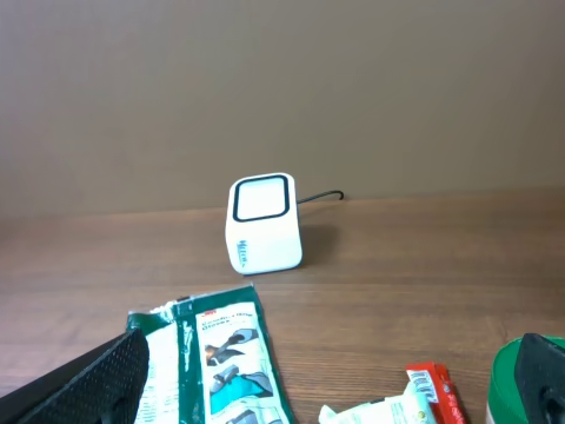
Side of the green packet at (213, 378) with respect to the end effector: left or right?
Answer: Left.
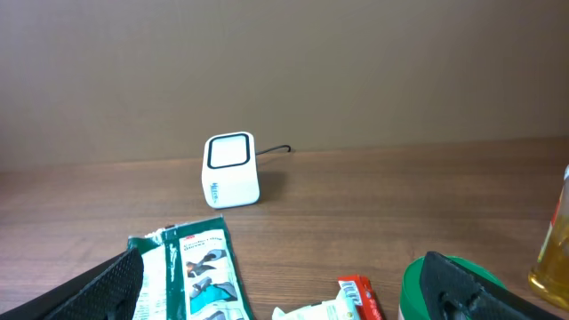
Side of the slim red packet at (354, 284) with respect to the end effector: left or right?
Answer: Right.
